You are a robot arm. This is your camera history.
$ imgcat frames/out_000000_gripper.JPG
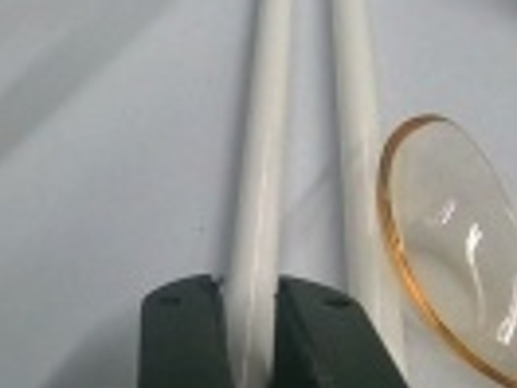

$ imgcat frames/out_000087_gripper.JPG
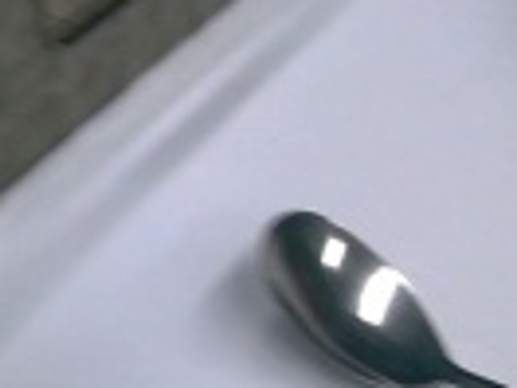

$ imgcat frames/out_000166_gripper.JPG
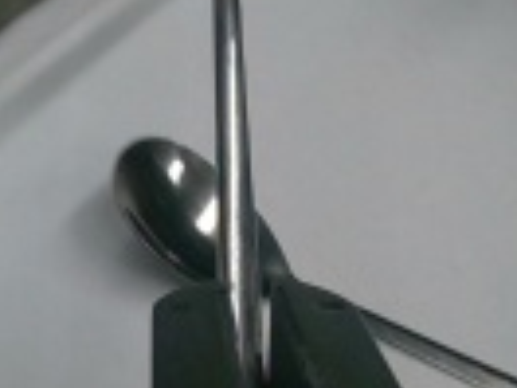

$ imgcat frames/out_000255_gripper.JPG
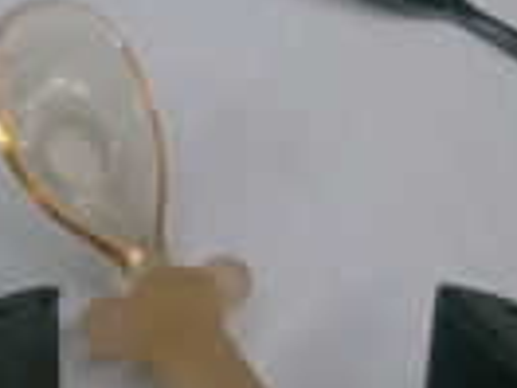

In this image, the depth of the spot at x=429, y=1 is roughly nineteen centimetres.
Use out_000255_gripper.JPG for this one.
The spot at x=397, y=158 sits seventeen centimetres from the camera.
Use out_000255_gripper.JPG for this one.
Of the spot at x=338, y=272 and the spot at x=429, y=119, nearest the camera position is the spot at x=338, y=272.
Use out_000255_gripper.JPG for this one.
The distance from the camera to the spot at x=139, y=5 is seventeen centimetres.
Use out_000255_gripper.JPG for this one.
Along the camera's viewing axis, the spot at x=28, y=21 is sixteen centimetres out.
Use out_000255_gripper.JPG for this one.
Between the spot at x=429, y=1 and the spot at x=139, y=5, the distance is six centimetres.
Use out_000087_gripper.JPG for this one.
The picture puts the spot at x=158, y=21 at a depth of twenty-five centimetres.
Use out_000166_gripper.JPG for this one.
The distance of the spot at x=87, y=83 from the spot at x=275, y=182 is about six centimetres.
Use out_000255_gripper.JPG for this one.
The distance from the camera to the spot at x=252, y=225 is fifteen centimetres.
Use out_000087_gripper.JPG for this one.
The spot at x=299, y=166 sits twenty-four centimetres from the camera.
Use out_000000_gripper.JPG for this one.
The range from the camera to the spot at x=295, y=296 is nine centimetres.
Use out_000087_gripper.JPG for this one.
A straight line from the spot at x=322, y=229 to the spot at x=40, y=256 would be seven centimetres long.
